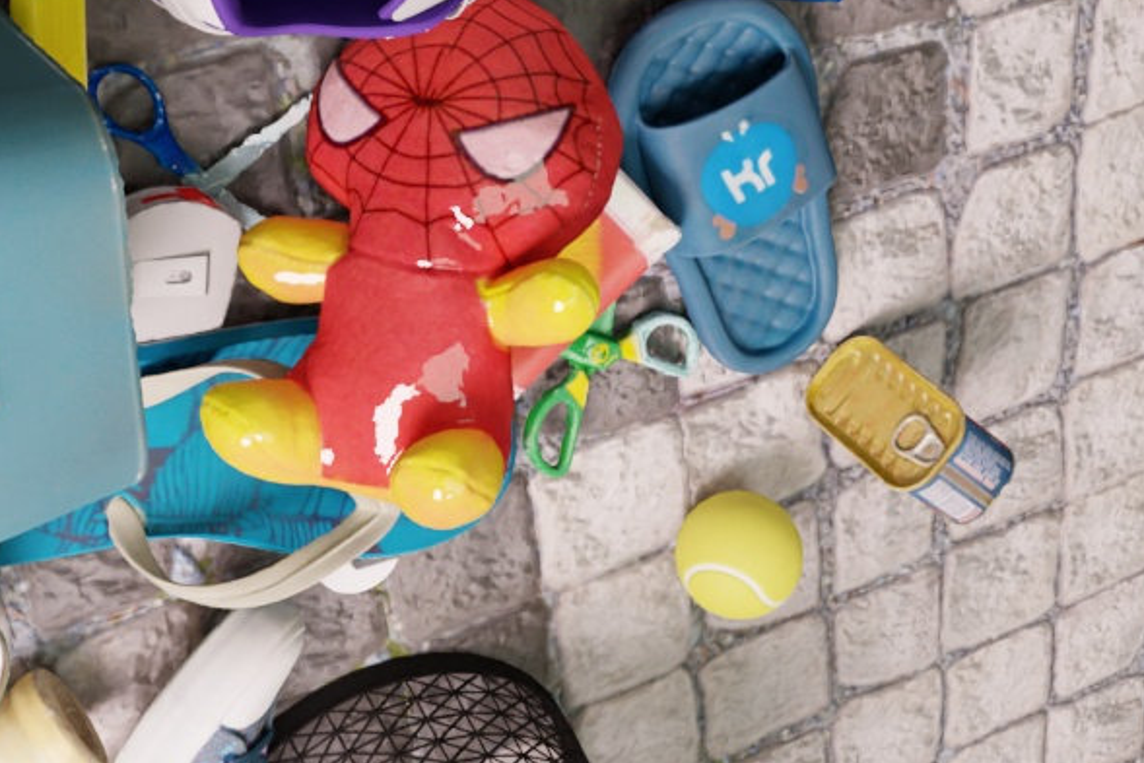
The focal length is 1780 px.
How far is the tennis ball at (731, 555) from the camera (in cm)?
91.3
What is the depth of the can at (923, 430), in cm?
90.6
